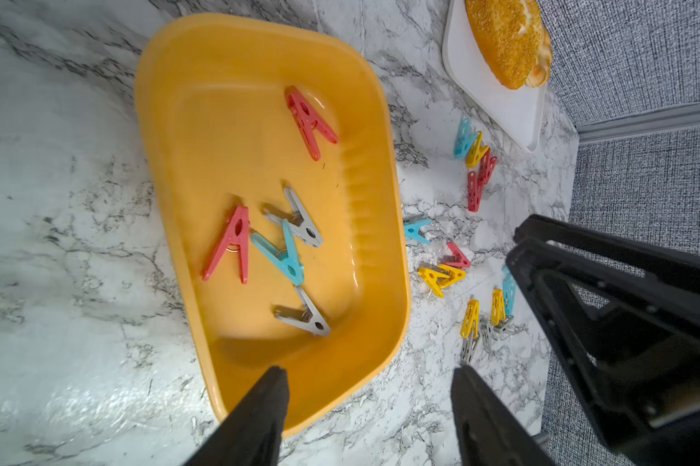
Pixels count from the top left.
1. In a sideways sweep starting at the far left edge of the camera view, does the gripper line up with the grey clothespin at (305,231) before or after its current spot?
Before
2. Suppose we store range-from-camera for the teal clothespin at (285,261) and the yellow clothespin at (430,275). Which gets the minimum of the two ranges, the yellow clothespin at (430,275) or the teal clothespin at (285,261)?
The teal clothespin
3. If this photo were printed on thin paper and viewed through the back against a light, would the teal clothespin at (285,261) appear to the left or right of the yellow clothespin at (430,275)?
Right
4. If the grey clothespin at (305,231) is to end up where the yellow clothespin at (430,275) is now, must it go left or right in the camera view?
Right
